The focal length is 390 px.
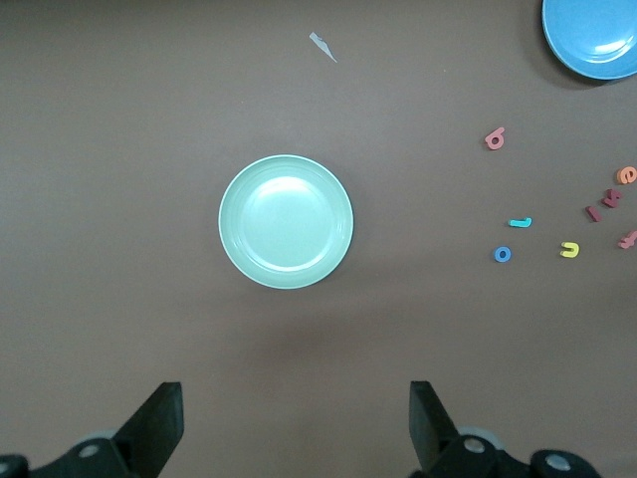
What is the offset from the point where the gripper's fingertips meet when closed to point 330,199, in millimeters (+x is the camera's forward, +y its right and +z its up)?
(414, 24, 128)

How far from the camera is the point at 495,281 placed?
1.996 ft

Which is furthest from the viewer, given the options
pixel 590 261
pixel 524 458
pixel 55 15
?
pixel 524 458

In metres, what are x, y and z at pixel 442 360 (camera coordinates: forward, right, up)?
(0.624, 0.196, -0.191)

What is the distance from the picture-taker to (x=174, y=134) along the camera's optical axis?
571mm

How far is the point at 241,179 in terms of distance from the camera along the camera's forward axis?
56.4cm

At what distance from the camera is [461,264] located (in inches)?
23.78

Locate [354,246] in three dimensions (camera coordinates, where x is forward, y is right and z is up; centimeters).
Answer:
(59.8, 5.1, -0.5)

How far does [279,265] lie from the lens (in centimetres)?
59.4

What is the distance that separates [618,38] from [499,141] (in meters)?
0.221

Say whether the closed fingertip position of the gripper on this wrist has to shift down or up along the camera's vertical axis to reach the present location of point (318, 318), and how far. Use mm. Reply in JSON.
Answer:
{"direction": "down", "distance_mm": 56}

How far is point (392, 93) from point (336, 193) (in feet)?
0.559

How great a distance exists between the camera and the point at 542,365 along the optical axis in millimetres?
628

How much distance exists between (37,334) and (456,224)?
0.683 metres

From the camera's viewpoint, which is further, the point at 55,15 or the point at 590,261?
the point at 590,261

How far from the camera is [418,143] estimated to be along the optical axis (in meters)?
0.579

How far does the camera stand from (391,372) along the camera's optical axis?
0.625 meters

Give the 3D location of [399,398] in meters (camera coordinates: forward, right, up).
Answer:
(0.630, 0.128, -0.255)

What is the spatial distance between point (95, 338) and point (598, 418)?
83.8 cm

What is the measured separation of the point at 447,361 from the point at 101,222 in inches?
23.13

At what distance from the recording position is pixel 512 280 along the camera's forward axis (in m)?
0.609

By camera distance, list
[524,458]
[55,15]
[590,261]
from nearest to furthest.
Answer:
[55,15]
[590,261]
[524,458]

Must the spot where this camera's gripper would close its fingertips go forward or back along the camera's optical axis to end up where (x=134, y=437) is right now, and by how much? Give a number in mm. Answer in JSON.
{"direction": "back", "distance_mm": 50}

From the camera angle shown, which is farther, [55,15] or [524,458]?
[524,458]

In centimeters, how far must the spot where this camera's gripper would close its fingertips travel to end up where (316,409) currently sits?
51.2

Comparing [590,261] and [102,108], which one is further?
[590,261]

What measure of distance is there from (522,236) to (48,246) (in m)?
0.735
